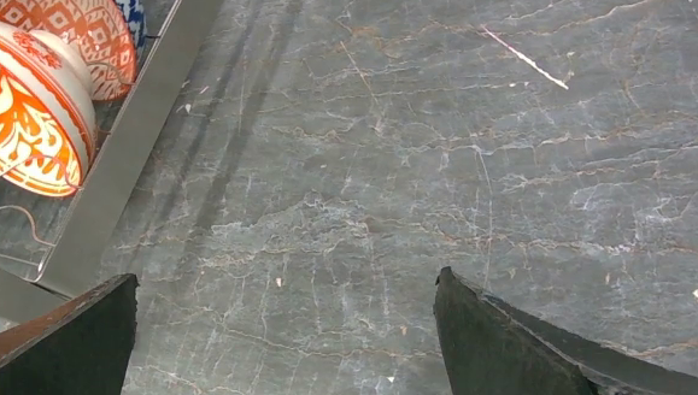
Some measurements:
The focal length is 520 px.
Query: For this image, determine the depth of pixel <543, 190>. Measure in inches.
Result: Depth: 10.7 inches.
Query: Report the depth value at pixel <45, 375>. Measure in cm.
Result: I'd estimate 8.6 centimetres.
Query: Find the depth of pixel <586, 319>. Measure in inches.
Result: That's 9.3 inches.
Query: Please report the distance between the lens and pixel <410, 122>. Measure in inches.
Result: Its depth is about 12.3 inches.
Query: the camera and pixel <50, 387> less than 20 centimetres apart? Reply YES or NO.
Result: YES.
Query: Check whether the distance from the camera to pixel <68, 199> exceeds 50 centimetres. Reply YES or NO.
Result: NO.
